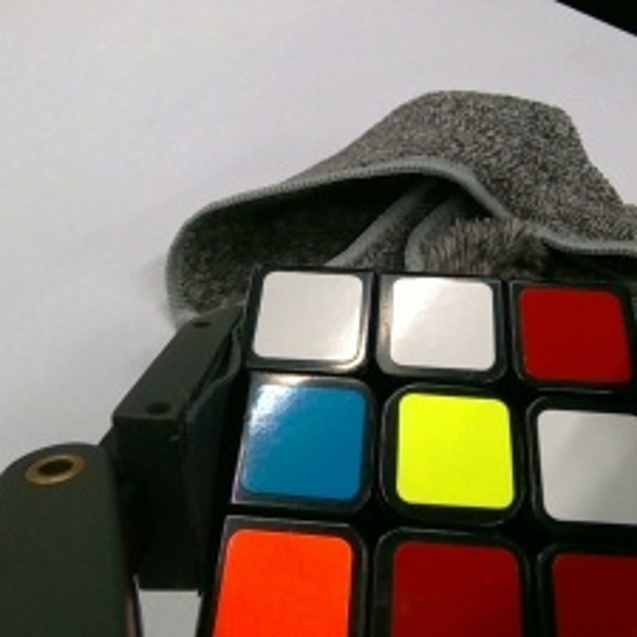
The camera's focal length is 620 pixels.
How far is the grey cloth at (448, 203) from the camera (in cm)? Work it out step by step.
Actual span ~ 14.8 cm
Edge pixels: (206, 209), (622, 199)
Span in pixels = sqrt((622 - 206)**2 + (209 - 199)**2) = 416 px
Depth = focal length * actual span / span in pixels = 620 * 14.8 / 416 = 22.1 cm
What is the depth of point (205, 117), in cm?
29.5
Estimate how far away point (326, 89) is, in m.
0.32
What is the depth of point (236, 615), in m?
0.06
